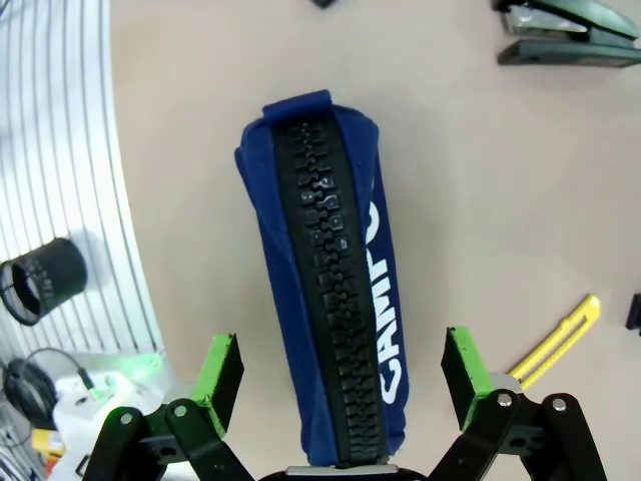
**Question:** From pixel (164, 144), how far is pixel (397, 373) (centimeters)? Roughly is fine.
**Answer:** It comes to 22 centimeters.

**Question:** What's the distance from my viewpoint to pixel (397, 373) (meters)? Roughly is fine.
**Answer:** The camera is 0.23 meters from pixel (397, 373).

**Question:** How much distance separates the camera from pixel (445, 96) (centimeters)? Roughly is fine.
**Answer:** Maybe 20 centimeters.

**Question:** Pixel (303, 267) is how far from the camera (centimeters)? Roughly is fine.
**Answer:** The depth is 14 centimeters.

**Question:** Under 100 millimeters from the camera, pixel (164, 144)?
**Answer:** No

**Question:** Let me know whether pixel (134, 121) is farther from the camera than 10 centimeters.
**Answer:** Yes

